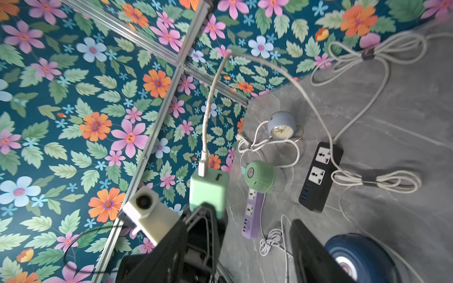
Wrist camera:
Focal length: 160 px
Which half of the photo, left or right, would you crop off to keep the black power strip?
left
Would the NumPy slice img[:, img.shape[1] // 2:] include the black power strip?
yes
